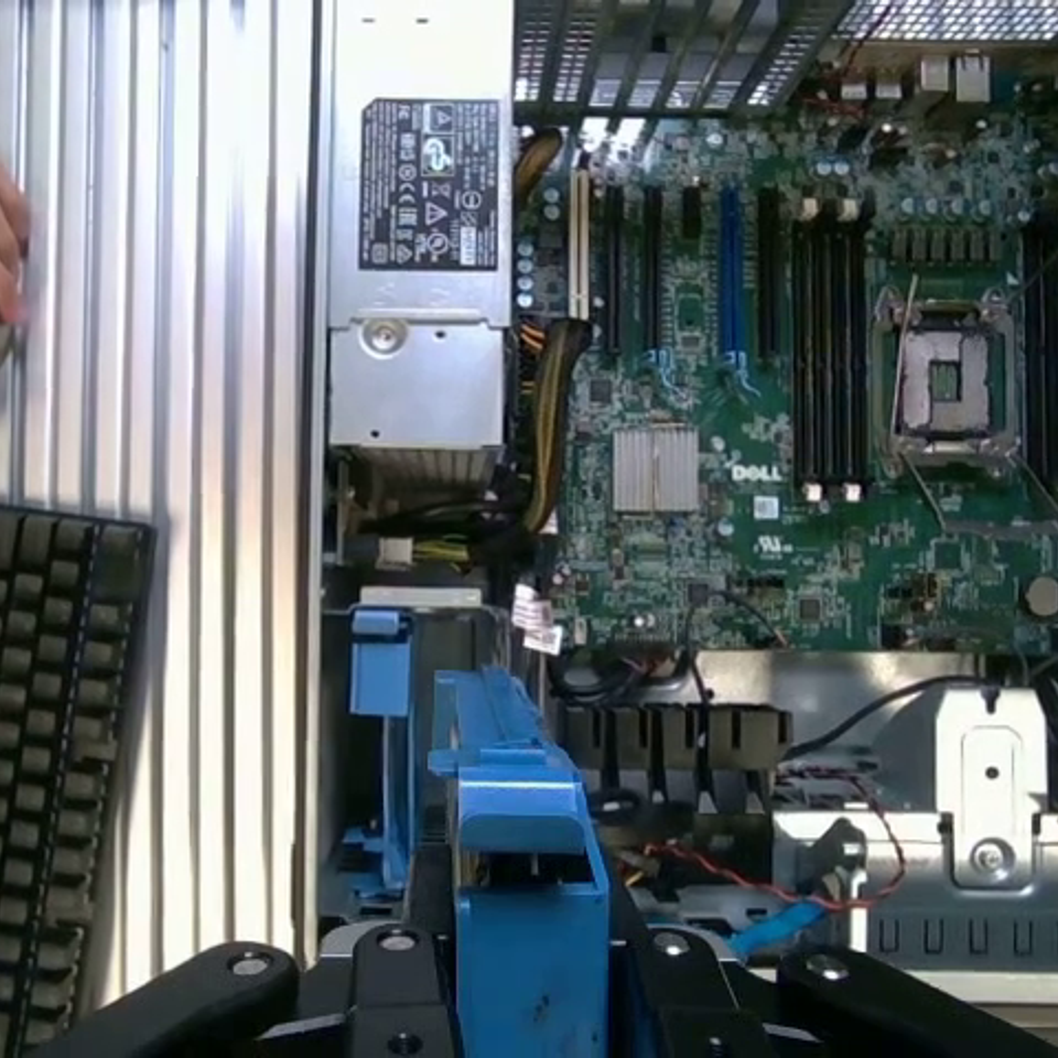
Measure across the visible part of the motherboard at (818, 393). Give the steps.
True span ~ 28.5 cm
Endpoints: (818, 109), (818, 649)
Span in pixels = 649 - 109 = 540 px
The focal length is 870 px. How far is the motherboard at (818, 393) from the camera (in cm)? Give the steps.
Depth = focal length * true span / span in pixels = 870 * 28.5 / 540 = 45.9 cm
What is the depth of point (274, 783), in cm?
47.0
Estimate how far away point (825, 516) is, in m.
0.449
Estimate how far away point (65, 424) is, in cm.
47.7
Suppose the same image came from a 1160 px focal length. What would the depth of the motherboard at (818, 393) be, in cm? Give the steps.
Depth = focal length * true span / span in pixels = 1160 * 28.5 / 540 = 61.2 cm
